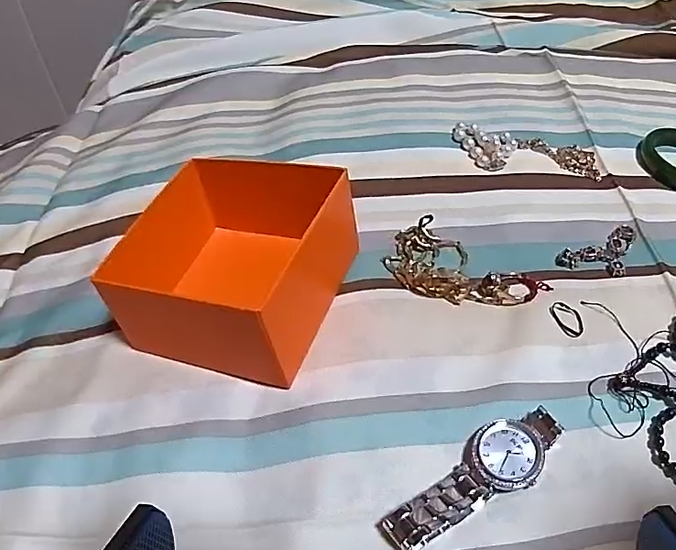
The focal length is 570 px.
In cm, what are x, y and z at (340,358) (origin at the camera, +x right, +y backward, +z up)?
(0.1, -27.7, -4.1)

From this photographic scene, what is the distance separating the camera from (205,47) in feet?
1.93

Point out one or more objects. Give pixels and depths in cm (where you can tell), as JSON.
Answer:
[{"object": "silver watch", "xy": [473, 480], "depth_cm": 22.2}, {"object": "small ring", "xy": [566, 319]}, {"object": "empty orange box", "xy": [232, 265], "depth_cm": 33.3}, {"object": "gold chain", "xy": [452, 274]}, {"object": "dark-stoned chain", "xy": [599, 252]}]

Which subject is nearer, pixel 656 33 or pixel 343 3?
pixel 656 33

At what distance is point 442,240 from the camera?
0.33 m

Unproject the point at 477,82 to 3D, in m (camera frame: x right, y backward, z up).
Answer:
(0.113, -0.451, 0.166)

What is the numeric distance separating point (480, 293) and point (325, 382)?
0.316 feet

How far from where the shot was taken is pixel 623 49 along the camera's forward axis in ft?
1.65

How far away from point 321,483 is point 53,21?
142.6 centimetres

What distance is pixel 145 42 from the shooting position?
637 mm

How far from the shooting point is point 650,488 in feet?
0.68

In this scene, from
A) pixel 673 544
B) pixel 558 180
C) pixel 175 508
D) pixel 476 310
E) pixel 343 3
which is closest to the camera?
pixel 673 544

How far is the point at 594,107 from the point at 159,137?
35.4 cm

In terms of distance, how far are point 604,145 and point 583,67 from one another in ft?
0.40

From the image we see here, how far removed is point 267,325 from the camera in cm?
24.0

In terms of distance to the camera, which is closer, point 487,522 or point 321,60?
point 487,522

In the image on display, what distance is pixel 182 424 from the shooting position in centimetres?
26.4

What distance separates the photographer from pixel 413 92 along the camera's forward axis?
44.4 cm
